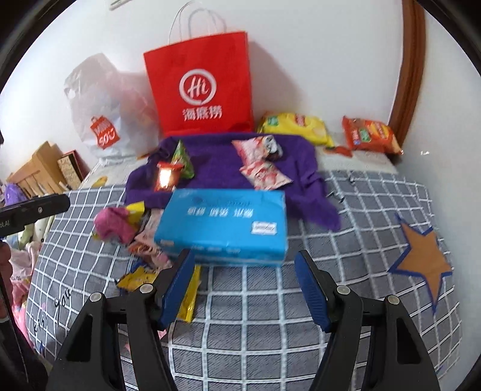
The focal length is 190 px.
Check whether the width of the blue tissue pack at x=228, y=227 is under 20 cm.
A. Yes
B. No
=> A. Yes
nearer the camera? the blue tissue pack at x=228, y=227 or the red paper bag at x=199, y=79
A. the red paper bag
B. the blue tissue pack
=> B. the blue tissue pack
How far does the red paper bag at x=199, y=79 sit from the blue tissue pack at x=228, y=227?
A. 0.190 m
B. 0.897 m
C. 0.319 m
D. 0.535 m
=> C. 0.319 m
